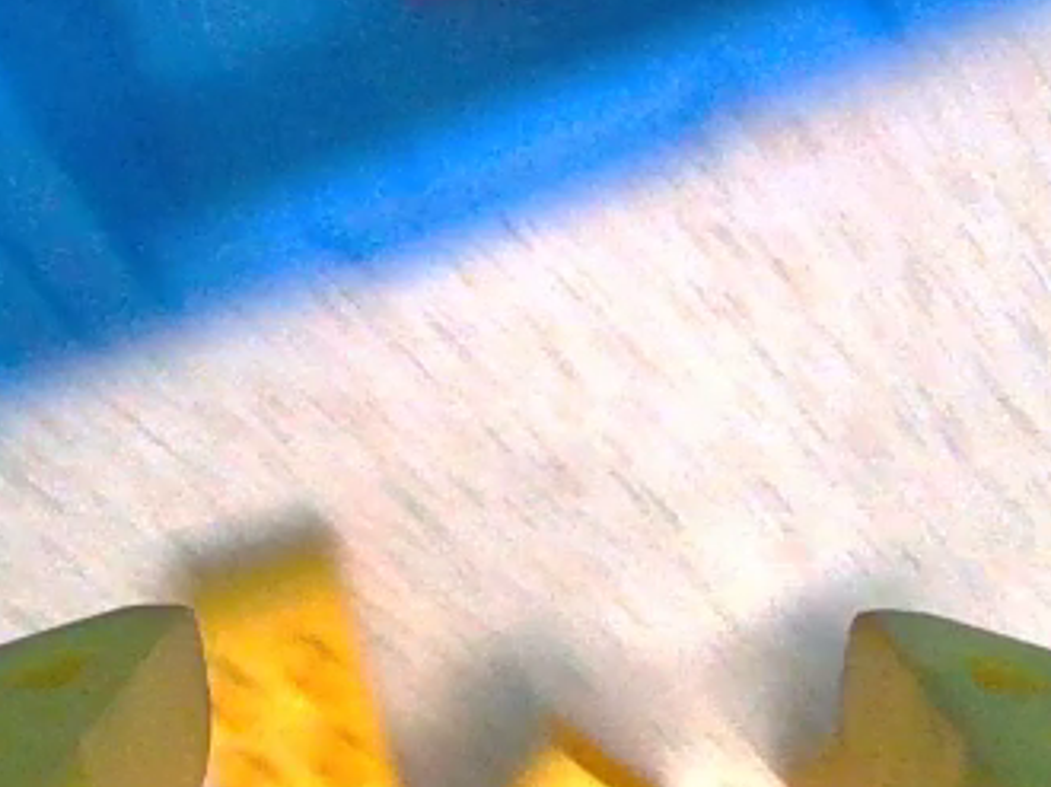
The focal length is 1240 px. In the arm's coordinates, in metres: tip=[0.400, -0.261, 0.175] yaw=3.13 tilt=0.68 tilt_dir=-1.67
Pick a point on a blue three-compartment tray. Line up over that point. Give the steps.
Blue three-compartment tray: at (437, 144)
Spot straight below the gripper: (469, 551)
Error right in the picture ≈ -0.008 m
Error up in the picture ≈ 0.067 m
Picture right, in the arm's axes = (cos(yaw), sin(yaw)) = (cos(3.13), sin(3.13)) = (-1.000, 0.012)
Picture up, in the arm's axes = (-sin(yaw), cos(yaw)) = (-0.012, -1.000)
Move = error right × picture right + error up × picture up = -0.008 × (-1.000, 0.012) + 0.067 × (-0.012, -1.000) = (0.007, -0.067) m
Target = tip + move = (0.400, -0.261) + (0.007, -0.067) = (0.407, -0.328) m
Distance to move = √(0.007² + (-0.067)²) = 0.067 m
Lined up before moving (within 0.02 m)? 0.067 ≥ 0.02, so no
